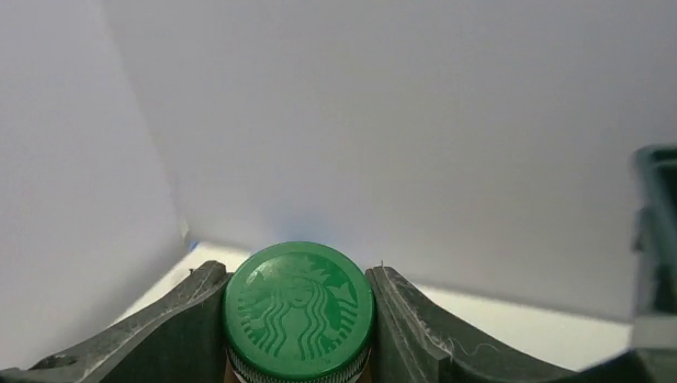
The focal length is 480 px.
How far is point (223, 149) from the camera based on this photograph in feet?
2.942

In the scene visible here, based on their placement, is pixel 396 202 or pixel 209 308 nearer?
pixel 209 308

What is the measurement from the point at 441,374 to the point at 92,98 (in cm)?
90.0

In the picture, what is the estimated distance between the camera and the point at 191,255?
1004mm

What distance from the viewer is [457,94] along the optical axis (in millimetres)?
657

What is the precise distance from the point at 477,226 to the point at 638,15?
1.111 feet

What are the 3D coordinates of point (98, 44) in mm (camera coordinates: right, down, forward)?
(-425, -260, 824)

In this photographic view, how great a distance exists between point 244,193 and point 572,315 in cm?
60.3

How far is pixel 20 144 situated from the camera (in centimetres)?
71.5

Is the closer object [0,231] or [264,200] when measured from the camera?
[0,231]

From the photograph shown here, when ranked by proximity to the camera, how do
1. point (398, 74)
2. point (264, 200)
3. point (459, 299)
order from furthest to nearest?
point (264, 200), point (459, 299), point (398, 74)

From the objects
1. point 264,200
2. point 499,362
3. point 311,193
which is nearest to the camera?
point 499,362

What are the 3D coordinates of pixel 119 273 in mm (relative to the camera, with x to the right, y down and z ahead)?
(-434, 163, 908)

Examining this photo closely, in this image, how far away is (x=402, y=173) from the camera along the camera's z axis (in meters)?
0.756

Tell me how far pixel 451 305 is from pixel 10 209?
71.9cm

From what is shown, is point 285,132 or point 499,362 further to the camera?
point 285,132

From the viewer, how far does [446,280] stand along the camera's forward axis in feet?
2.692

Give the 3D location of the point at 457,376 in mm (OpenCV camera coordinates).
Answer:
(16, 25, 64)

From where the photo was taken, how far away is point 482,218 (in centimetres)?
73.5

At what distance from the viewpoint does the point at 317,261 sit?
0.126 m

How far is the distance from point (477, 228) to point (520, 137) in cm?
16.4

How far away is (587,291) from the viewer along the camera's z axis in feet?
2.361

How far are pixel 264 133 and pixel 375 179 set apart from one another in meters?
0.212
